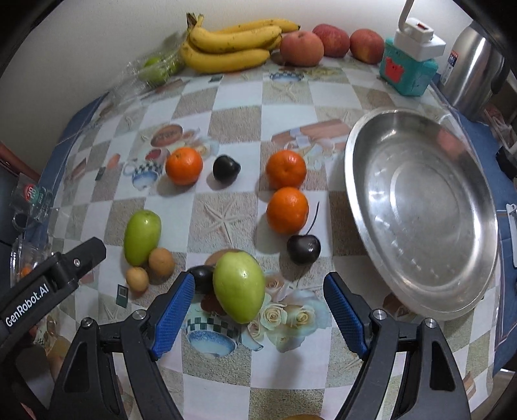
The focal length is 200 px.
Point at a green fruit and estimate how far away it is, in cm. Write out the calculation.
Pixel: (239, 282)
Opposite edges: (213, 287), (264, 287)
Apparent size = 264 - 213 = 51 px
True size ~ 3.6 cm
Depth = focal length * true size / apparent size = 200 * 3.6 / 51 = 14.1 cm
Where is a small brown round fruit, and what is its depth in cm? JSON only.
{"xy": [162, 263], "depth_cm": 15.6}
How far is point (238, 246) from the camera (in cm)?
17.2
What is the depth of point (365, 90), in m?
0.212
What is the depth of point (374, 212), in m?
0.161
